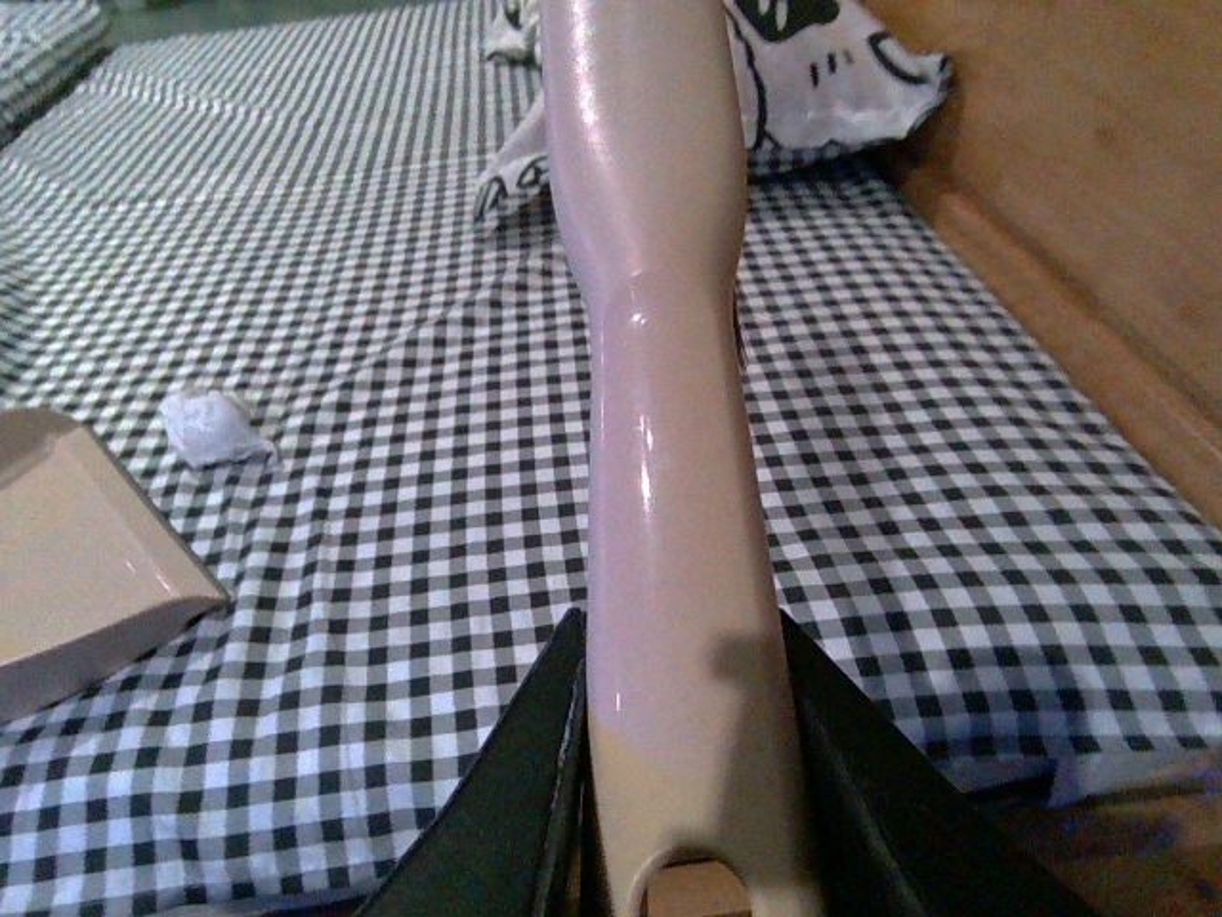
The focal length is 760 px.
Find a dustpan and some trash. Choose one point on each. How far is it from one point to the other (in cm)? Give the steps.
Dustpan: pixel (67, 554), depth ≈ 46.3 cm
Trash: pixel (212, 426), depth ≈ 49.7 cm
Offset in the image plane ≈ 10.8 cm
Depth offset = 49.7 - 46.3 = 3.4 cm
Total distance = √(offset in the image plane² + depth offset²) = √(10.8² + 3.4²) = 11.3 cm
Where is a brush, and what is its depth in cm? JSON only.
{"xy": [659, 383], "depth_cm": 10.0}
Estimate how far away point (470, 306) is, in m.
0.612
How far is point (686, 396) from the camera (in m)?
0.099
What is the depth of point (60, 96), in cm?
115.0
